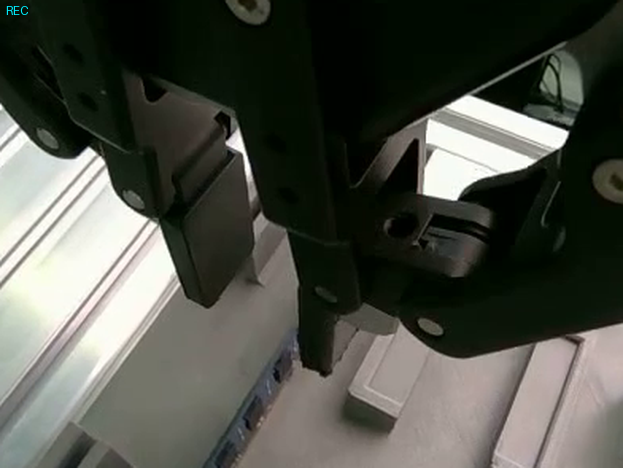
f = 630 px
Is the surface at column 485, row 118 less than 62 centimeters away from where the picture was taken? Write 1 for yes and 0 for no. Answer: 1
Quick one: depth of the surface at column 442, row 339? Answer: 11.1 centimeters.
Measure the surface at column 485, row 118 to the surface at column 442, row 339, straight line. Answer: 18.9 centimeters.
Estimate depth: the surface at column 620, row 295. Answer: 8.3 centimeters.
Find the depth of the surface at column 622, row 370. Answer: 20.9 centimeters.
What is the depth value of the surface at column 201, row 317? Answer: 21.9 centimeters.
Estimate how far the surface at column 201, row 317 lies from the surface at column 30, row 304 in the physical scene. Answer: 6.4 centimeters.
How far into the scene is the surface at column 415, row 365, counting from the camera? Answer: 20.0 centimeters.
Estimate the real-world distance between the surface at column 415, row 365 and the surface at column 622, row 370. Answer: 7.2 centimeters.
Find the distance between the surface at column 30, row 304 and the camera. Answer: 22.7 centimeters.
